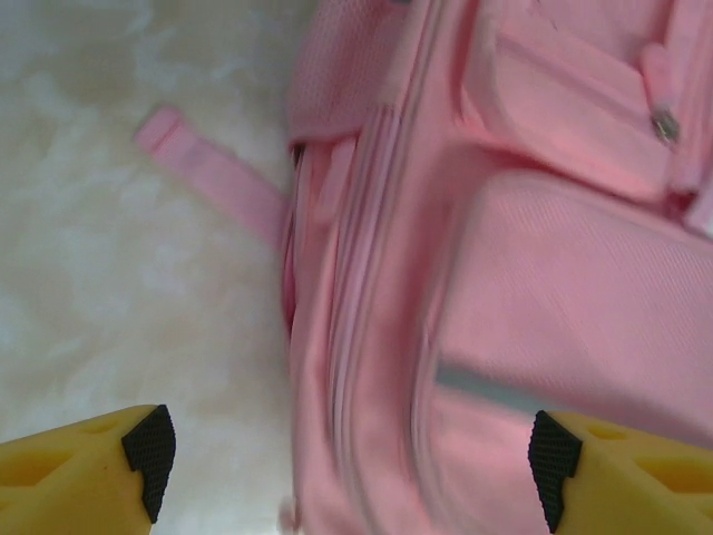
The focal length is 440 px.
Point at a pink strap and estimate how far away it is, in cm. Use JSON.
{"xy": [231, 184], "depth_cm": 23.5}
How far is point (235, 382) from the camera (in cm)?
23.4
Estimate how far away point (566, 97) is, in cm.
18.0
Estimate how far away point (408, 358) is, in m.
0.162
